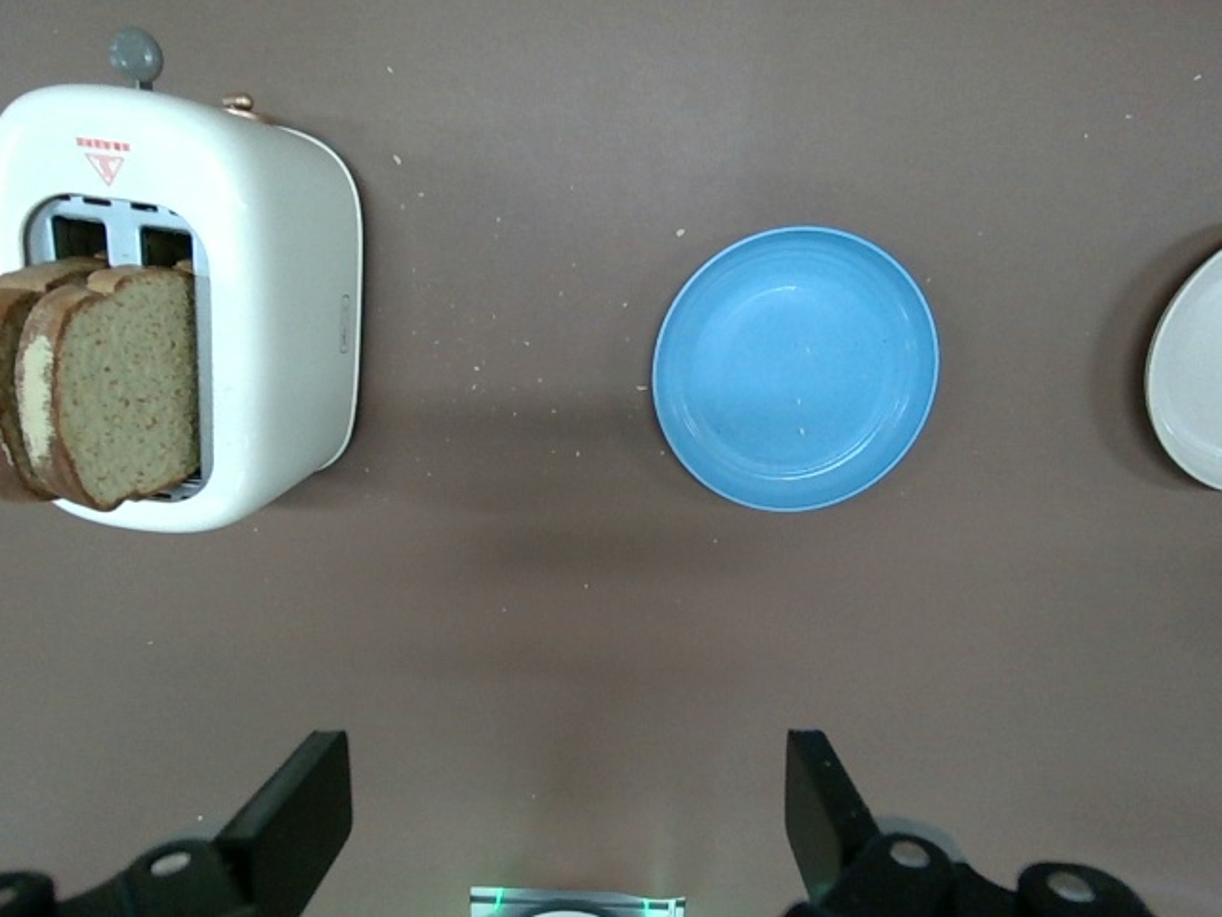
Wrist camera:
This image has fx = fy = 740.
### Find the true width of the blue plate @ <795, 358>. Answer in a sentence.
The blue plate @ <795, 358> has a width of 19.8 cm.

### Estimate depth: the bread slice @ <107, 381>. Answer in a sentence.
The camera depth at the bread slice @ <107, 381> is 32.9 cm.

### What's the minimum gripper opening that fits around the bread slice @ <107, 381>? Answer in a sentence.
Edge to edge, the bread slice @ <107, 381> spans 8.7 cm.

